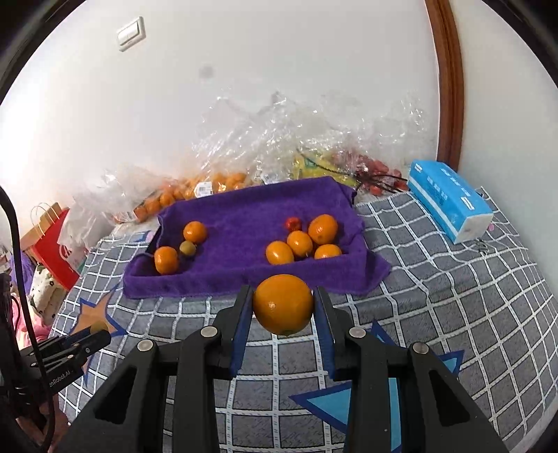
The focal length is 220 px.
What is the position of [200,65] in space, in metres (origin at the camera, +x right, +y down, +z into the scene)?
(-0.192, -0.395, 0.348)

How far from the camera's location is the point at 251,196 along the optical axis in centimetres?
39.6

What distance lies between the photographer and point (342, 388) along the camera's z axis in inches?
5.99

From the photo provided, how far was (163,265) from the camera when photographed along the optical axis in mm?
276

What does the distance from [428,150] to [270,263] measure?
1.809 feet

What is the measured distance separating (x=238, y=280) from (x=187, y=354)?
0.183m

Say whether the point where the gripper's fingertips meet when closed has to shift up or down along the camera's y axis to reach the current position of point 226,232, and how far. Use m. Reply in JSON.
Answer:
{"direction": "up", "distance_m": 0.045}

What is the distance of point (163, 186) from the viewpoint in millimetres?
479

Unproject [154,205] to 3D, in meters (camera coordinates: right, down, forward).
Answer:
(-0.320, -0.080, 0.461)

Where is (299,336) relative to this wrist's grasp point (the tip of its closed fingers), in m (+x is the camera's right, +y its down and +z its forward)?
(0.015, 0.064, 0.073)

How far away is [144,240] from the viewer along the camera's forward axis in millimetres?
383

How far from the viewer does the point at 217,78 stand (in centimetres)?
37.5

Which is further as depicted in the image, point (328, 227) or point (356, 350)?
point (328, 227)

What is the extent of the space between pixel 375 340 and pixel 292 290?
5.0 cm

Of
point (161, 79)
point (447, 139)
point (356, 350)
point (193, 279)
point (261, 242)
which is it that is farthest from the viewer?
point (447, 139)

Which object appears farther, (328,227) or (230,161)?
(230,161)

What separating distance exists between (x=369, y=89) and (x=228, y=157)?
14.64 inches

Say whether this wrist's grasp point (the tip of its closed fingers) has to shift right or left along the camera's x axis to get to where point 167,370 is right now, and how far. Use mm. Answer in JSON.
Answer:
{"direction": "left", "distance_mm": 46}

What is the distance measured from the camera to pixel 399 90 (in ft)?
1.255

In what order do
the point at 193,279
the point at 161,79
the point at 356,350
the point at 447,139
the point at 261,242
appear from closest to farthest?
1. the point at 356,350
2. the point at 193,279
3. the point at 261,242
4. the point at 161,79
5. the point at 447,139

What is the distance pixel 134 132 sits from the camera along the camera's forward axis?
0.431 metres

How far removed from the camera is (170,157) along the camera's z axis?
1.611ft

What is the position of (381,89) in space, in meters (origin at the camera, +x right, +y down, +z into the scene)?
(0.237, -0.358, 0.387)

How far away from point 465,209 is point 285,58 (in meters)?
0.455

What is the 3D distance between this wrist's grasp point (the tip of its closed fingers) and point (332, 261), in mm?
113

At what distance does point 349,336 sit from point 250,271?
6.92 inches

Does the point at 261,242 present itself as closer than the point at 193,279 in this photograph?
No
